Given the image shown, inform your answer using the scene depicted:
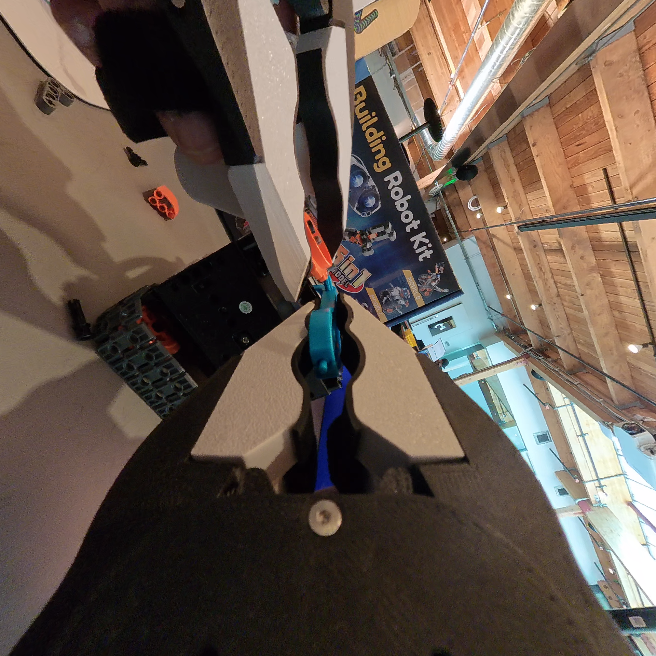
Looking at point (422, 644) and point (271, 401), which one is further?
point (271, 401)

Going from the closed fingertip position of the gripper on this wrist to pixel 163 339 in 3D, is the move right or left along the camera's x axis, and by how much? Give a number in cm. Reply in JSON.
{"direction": "left", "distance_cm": 9.6}

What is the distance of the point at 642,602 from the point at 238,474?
8327 mm

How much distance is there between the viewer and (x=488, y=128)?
11.139ft

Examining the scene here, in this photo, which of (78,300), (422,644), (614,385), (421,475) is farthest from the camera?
(614,385)

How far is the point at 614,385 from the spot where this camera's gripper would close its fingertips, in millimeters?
5828

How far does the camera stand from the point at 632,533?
485.3cm

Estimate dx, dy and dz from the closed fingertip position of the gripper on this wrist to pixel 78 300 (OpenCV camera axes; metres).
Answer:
(-0.143, -0.001, 0.005)

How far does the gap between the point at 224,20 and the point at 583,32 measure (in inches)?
132.48

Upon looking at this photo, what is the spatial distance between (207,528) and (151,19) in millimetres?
127

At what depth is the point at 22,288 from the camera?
5.50 inches

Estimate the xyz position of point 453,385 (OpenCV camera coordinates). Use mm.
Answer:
(38, 17, 83)

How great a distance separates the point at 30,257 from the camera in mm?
148

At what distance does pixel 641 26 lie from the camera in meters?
2.218

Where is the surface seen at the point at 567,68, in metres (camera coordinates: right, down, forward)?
(2.298, -2.492, 2.643)

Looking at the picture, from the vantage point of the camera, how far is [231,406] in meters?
0.075

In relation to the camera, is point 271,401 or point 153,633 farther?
point 271,401

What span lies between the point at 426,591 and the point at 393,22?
1.483 ft

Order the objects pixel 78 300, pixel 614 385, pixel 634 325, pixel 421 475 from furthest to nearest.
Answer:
pixel 614 385 > pixel 634 325 > pixel 78 300 > pixel 421 475

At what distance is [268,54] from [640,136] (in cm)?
402.4

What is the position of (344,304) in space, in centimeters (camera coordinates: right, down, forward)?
(0.7, -1.1, 12.4)

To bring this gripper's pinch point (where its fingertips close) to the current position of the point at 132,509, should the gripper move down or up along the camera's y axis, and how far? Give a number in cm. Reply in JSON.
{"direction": "down", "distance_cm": 5.0}

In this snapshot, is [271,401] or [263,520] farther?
[271,401]

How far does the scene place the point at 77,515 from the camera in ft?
0.409

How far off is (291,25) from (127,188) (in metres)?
0.194

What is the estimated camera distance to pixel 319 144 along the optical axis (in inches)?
5.20

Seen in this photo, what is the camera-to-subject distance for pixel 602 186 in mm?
3213
